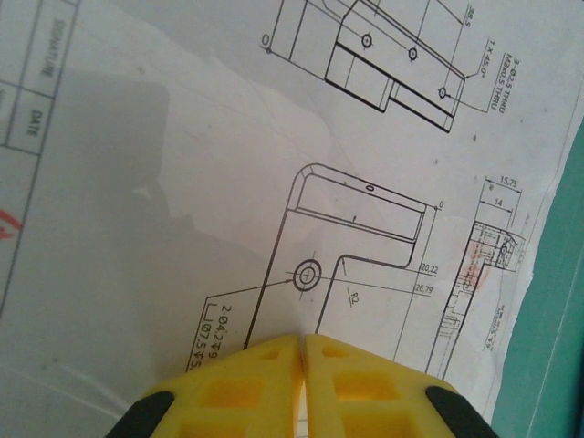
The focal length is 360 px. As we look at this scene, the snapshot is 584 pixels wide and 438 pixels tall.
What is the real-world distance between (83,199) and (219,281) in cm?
3.2

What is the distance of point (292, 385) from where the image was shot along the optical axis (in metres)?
0.068

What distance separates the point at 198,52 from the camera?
6.9 cm

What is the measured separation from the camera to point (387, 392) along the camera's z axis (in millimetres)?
66

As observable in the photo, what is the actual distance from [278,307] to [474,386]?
0.322 ft

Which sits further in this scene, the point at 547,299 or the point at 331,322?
the point at 547,299

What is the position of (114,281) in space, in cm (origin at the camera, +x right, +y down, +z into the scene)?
(-3.4, 1.2, 6.9)

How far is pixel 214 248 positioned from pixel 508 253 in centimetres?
11.2

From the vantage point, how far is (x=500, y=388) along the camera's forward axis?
0.483ft

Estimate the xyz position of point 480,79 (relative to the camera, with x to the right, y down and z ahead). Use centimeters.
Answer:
(5.8, -4.3, 10.9)

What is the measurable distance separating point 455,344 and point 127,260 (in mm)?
113

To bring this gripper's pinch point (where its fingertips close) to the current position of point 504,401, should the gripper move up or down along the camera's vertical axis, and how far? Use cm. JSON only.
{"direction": "down", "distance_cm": 4.3}

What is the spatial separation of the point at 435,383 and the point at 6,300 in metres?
0.077

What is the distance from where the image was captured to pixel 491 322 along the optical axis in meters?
0.135

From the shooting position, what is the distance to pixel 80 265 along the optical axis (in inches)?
2.59

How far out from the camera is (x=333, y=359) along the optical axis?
0.246ft

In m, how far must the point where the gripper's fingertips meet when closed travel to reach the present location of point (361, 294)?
0.023

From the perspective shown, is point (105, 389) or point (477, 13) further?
point (477, 13)

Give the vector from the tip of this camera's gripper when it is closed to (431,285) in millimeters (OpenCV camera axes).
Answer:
(43, -14, 21)

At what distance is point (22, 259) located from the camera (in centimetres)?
6.1

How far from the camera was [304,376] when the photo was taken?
0.083m

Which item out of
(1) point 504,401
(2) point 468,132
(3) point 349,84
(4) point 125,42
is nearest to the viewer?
(4) point 125,42

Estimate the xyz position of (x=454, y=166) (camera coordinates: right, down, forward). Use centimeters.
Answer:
(5.0, -1.6, 11.0)

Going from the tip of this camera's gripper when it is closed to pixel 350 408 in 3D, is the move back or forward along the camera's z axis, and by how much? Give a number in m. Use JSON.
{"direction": "back", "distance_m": 0.035}

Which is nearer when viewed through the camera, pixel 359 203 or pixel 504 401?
pixel 359 203

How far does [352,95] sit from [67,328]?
79 mm

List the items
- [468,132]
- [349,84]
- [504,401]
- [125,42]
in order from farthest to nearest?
[504,401], [468,132], [349,84], [125,42]
